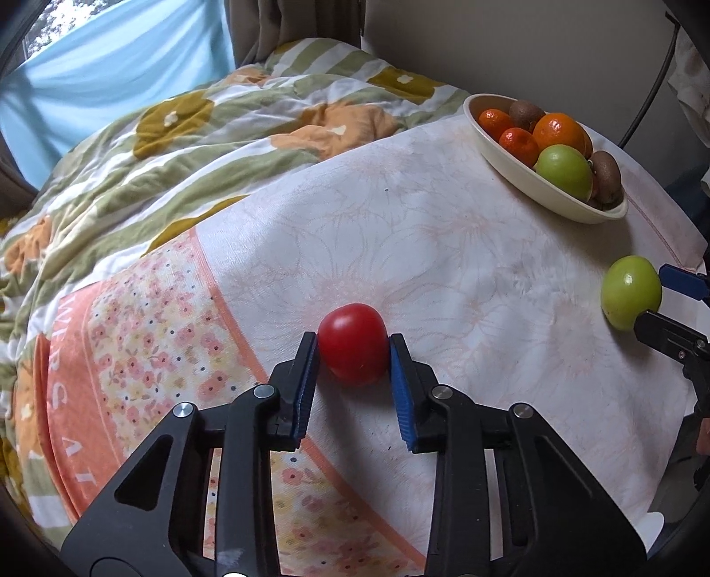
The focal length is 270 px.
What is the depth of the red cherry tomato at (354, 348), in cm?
11.5
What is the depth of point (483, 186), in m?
0.19
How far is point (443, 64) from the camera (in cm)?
79.9
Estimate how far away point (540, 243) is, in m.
0.17
